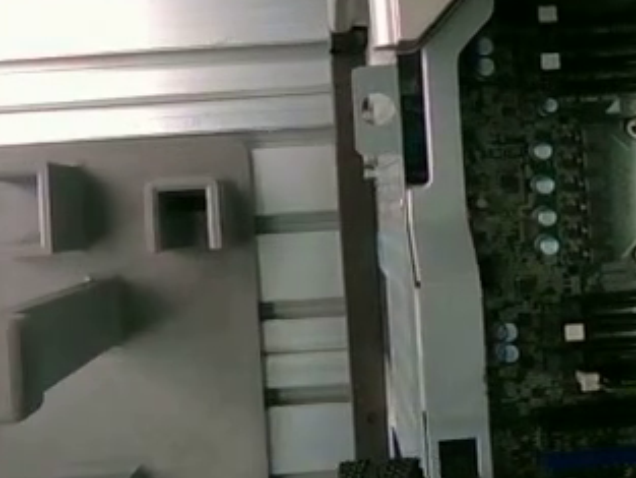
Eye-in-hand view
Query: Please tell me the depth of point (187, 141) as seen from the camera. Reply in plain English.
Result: From the viewpoint of this photo, point (187, 141) is 37.0 cm away.
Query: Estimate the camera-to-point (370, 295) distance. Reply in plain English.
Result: The range from the camera to point (370, 295) is 35.7 cm.
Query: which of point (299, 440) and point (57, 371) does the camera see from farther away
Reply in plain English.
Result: Checking point (299, 440) against point (57, 371), the farther from the camera turns out to be point (299, 440).
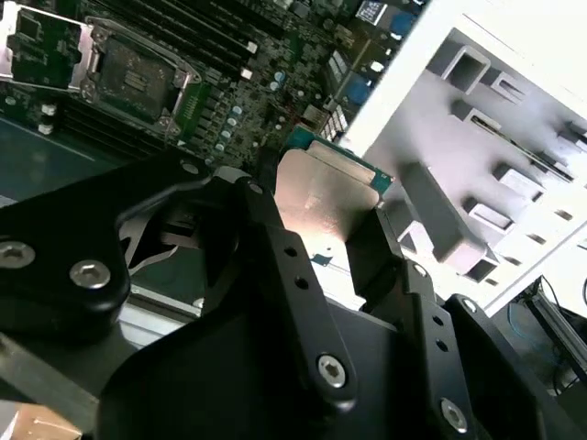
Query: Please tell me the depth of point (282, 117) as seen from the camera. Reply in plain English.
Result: From the viewpoint of this photo, point (282, 117) is 33.2 cm away.
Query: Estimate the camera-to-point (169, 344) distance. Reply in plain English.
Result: The range from the camera to point (169, 344) is 6.2 cm.
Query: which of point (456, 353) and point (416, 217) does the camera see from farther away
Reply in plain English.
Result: Checking point (456, 353) against point (416, 217), the farther from the camera turns out to be point (416, 217).
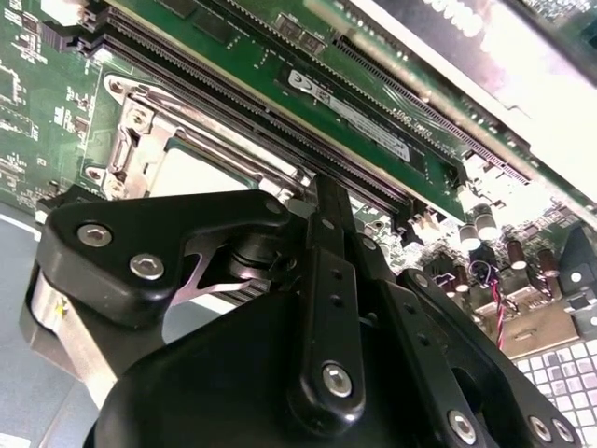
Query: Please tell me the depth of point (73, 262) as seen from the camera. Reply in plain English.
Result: From the viewpoint of this photo, point (73, 262) is 6.7 cm away.
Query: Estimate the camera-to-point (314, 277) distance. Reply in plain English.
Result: The range from the camera to point (314, 277) is 8.5 cm.
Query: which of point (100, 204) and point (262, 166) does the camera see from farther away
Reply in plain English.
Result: Checking point (100, 204) against point (262, 166), the farther from the camera turns out to be point (262, 166).
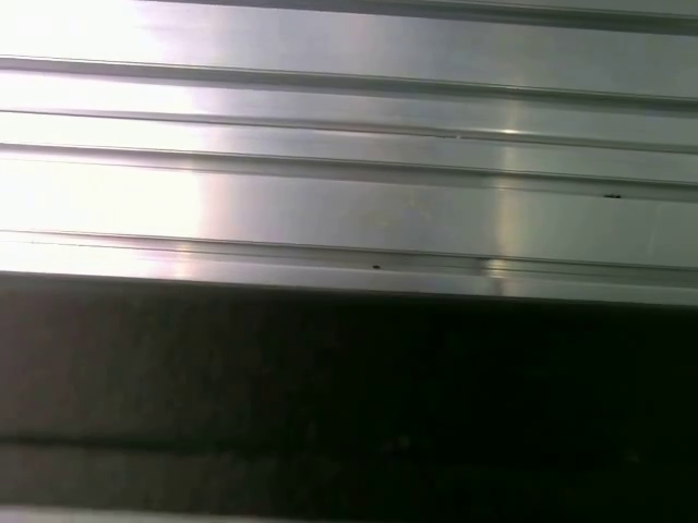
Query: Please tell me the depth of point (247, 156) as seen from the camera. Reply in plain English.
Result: From the viewpoint of this photo, point (247, 156) is 19.9 cm away.
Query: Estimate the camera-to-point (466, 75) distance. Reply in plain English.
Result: The range from the camera to point (466, 75) is 19.5 cm.
